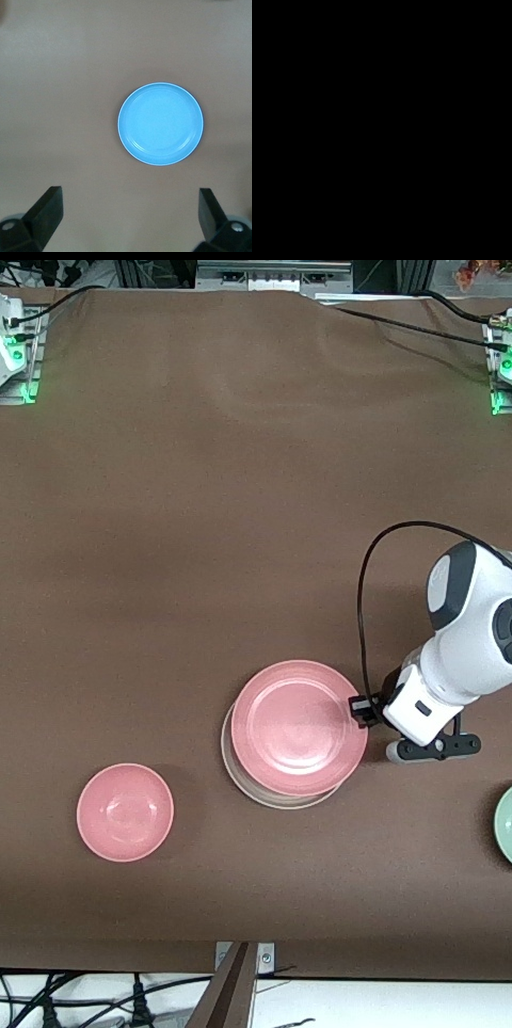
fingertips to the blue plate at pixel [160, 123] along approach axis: 392 mm
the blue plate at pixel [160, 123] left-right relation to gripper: right
